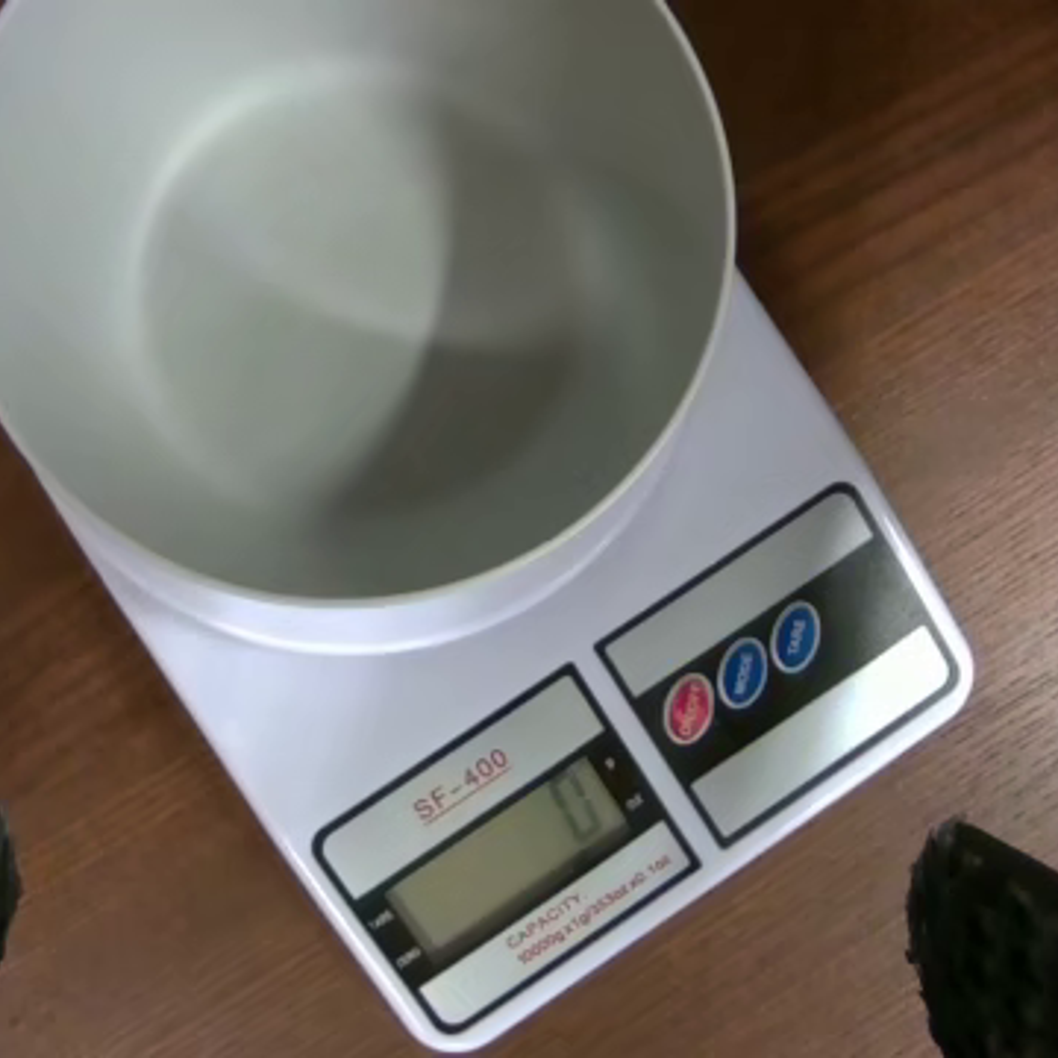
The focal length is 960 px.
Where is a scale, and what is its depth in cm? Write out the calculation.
Position in the image: (515, 783)
Edges: (247, 802), (834, 421)
Apparent span = sqrt((834 - 247)**2 + (802 - 421)**2) = 700 px
Physical span ~ 15.2 cm
Distance from the camera = focal length * physical span / apparent span = 960 * 15.2 / 700 = 20.8 cm
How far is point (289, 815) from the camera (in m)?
0.201
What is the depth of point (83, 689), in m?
0.222
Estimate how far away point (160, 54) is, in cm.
16.8
